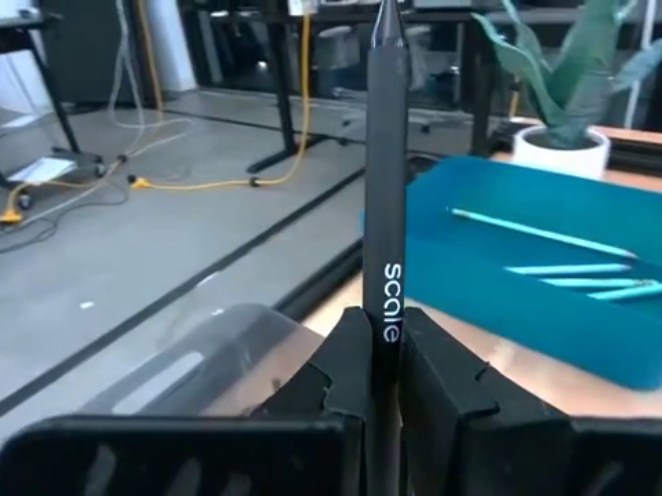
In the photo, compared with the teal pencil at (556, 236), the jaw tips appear lower.
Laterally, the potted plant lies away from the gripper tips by 21.1 centimeters right.
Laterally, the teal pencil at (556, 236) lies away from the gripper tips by 20.9 centimeters right.
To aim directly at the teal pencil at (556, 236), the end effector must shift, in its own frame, down.
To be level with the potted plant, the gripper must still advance 36.9 centimeters.
